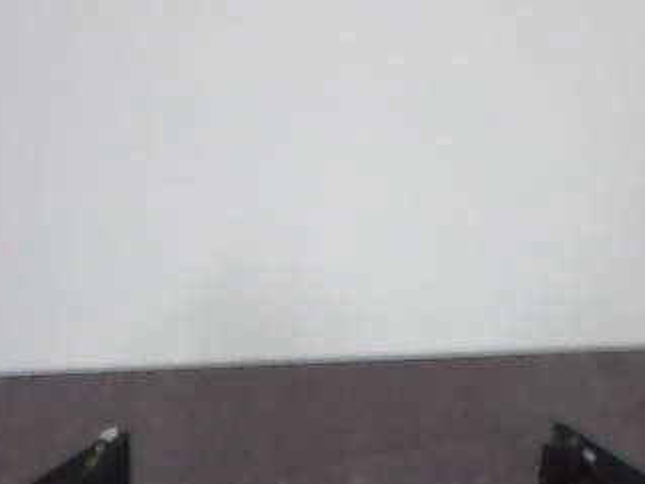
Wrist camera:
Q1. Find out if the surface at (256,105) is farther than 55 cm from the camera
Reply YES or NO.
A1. YES

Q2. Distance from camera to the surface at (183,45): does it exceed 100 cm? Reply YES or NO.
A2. NO

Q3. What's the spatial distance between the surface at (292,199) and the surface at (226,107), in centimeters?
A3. 10.9

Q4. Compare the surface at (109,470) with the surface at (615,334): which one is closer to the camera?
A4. surface at (109,470)

